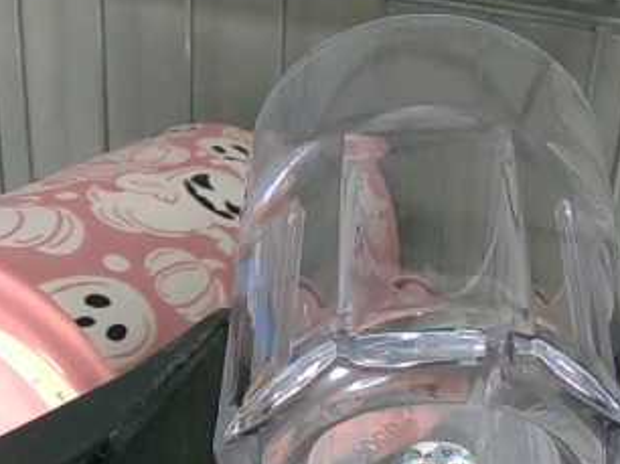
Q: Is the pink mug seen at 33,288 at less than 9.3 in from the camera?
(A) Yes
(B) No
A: A
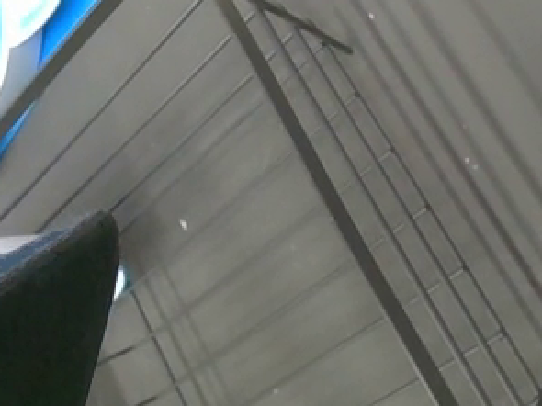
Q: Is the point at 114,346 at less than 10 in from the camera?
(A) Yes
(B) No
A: B
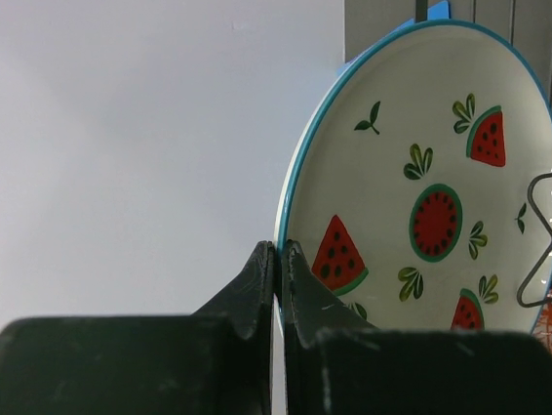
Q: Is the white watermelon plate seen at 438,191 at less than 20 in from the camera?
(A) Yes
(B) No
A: A
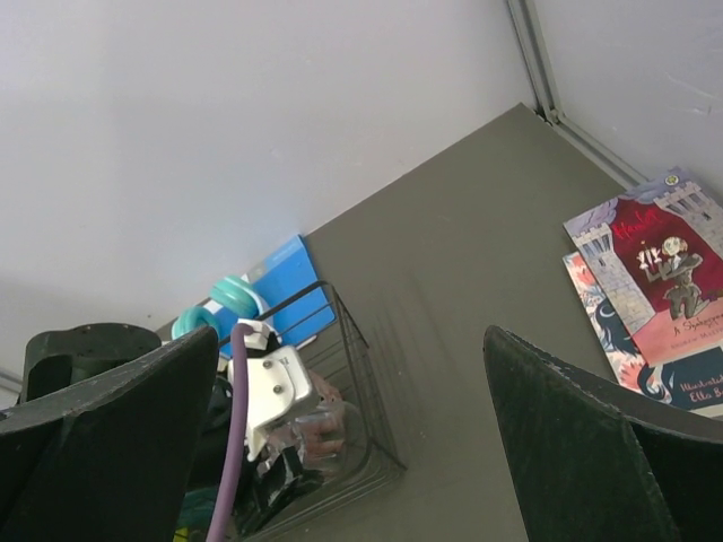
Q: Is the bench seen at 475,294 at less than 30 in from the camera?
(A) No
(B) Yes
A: B
